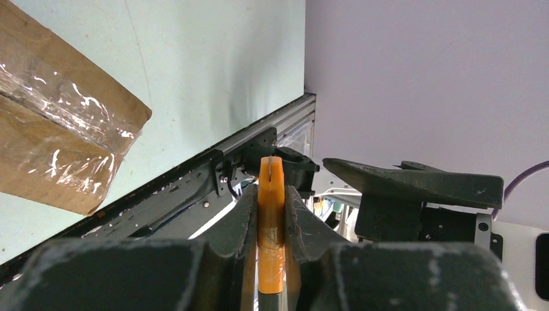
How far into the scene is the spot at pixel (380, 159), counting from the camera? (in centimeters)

It's roughly 74.8cm from the lens.

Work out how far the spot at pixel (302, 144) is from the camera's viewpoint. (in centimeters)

Looks like 79.2cm.

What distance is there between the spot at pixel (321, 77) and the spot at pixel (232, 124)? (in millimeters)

They're about 331mm apart.

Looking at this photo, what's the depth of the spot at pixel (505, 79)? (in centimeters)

That's 53.1cm.

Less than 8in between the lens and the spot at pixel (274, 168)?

yes

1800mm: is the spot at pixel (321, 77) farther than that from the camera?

no

